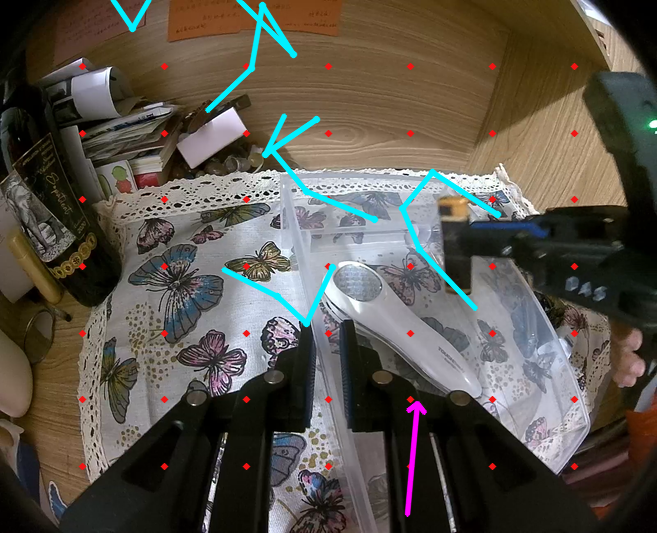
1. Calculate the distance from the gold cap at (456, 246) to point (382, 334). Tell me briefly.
They're about 7.6 cm apart.
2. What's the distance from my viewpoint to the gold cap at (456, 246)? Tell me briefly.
About 14.9 cm from the camera.
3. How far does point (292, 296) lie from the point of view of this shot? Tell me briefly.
Looks like 20.1 cm.
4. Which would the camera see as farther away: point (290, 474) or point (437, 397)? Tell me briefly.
That's point (290, 474).
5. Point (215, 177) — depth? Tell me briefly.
I'd estimate 22.1 cm.
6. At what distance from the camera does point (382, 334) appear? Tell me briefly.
Depth: 16.1 cm.
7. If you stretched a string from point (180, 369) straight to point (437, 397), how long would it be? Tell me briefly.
I get 16.2 cm.
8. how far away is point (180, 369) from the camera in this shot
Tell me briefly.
I'd say 14.5 cm.
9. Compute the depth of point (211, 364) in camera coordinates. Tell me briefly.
15.2 cm.
